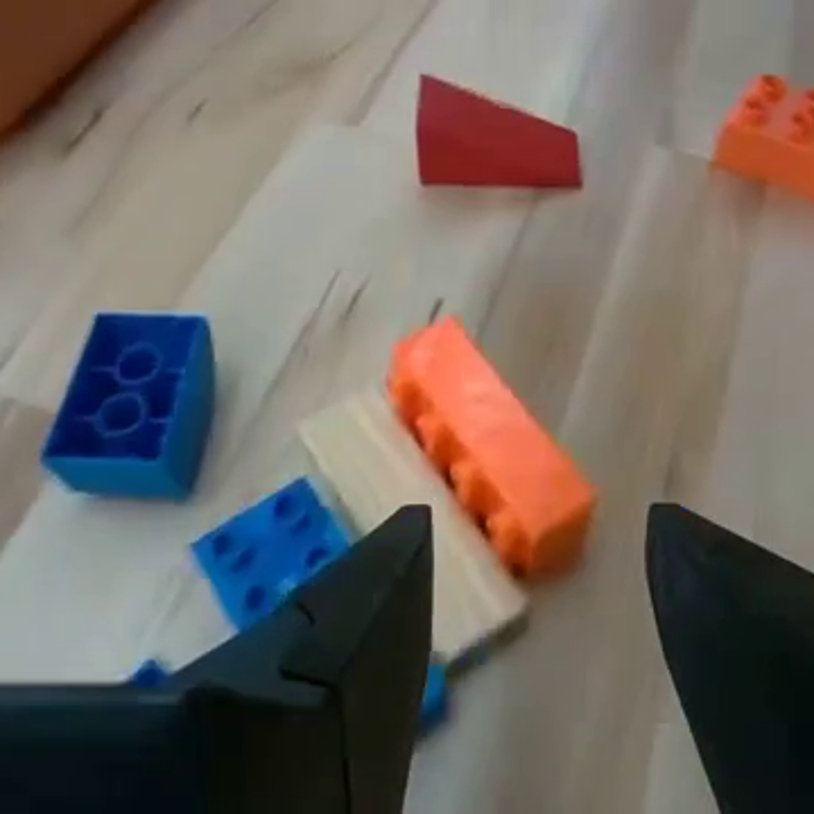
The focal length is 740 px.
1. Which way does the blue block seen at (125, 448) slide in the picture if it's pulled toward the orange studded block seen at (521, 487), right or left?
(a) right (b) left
(a)
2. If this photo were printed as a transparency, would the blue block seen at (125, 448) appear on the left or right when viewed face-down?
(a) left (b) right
(b)
